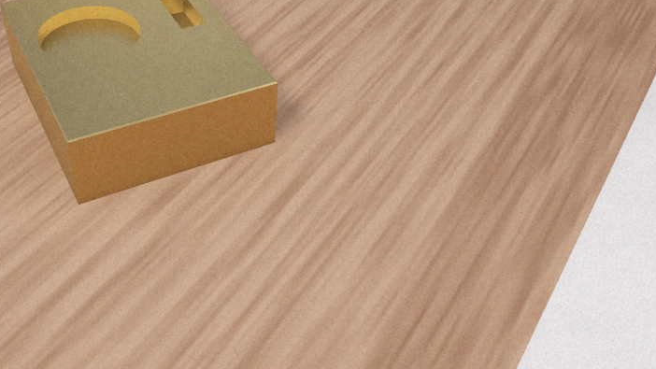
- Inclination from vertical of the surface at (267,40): 90°
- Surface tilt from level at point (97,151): 90°
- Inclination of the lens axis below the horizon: 44°
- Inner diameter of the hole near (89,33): 3.5 cm
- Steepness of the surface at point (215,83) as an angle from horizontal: 0°
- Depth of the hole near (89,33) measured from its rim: 0.5 cm
